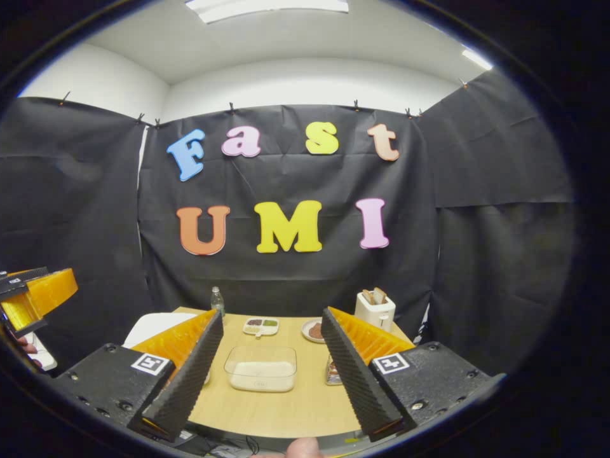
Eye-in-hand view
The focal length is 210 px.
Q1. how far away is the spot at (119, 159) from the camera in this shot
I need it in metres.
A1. In this image, the depth of the spot at (119, 159) is roughly 0.80 metres.

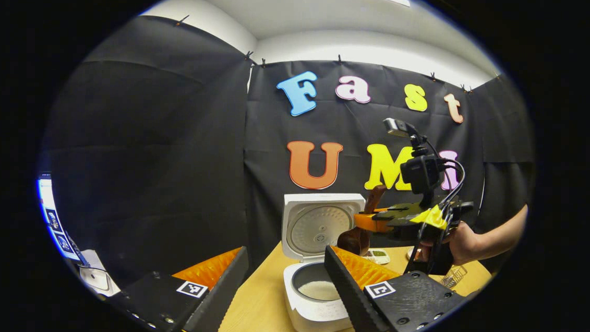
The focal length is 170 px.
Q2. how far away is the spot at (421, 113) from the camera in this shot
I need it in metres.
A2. In this image, the depth of the spot at (421, 113) is roughly 0.76 metres.

